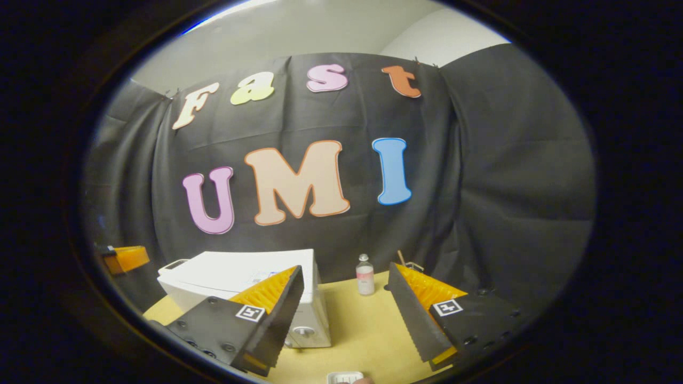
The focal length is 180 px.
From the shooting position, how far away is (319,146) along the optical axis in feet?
2.050

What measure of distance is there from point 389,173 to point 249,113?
0.670m

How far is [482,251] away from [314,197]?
84.4 cm

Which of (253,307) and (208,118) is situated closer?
(253,307)

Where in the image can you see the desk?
(357, 331)

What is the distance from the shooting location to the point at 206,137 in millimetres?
493

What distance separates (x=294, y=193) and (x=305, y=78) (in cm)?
63.7

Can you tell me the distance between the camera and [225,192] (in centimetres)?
54.6

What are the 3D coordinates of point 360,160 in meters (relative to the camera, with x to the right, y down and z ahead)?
(0.073, -0.161, 0.663)

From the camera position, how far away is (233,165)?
55.5cm

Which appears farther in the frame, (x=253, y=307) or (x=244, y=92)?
(x=244, y=92)

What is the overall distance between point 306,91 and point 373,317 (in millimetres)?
1021

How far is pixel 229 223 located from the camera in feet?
1.823

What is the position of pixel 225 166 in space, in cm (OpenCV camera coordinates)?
(-45.8, -13.2, 54.4)

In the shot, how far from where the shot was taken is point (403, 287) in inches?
3.95

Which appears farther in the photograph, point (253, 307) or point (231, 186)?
point (231, 186)

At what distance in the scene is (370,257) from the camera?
0.681 m

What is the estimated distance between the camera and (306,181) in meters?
0.616
